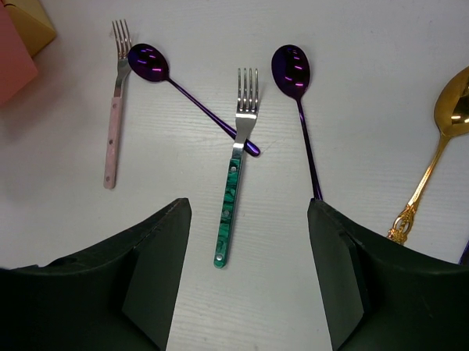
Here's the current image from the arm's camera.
What distance along the pointing axis separates the jaws from the teal-handled fork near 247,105?
18.9 centimetres
From the wrist camera view, is the purple spoon near 289,62 on the gripper's left side?
no
how far sideways is the gold spoon near 466,101 from the tool tip
right 18.8 centimetres
Robot, how far forward along the gripper's axis is the gold spoon near 466,101 from your fingertips?
13.2 centimetres
Forward distance along the tool axis, fingertips to the purple spoon near 289,62?
20.1 centimetres
